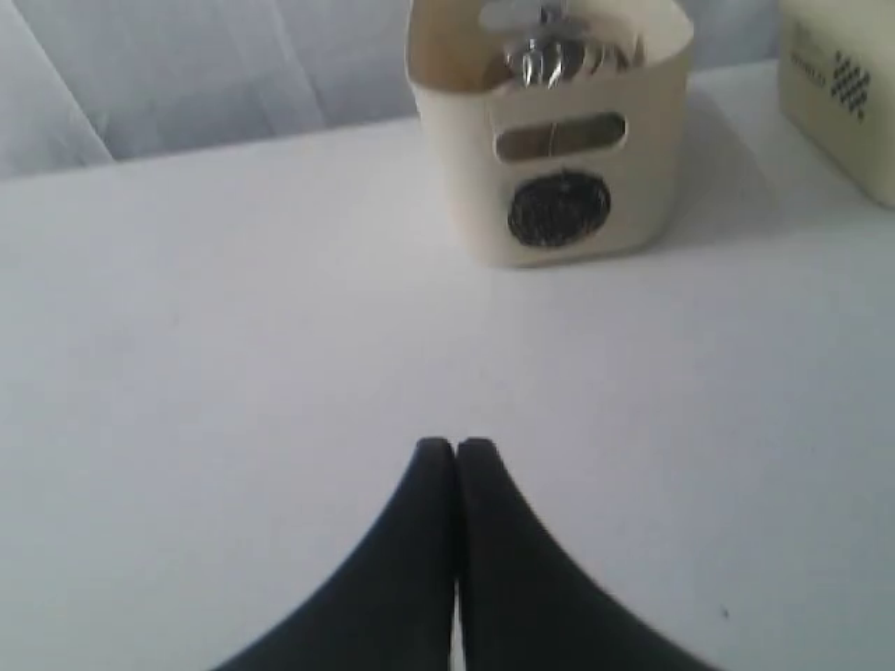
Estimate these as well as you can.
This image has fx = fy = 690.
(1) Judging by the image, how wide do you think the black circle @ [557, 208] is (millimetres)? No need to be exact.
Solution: 66
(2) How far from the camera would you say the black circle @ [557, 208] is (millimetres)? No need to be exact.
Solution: 448
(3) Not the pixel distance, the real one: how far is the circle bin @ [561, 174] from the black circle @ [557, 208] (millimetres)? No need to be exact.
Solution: 28
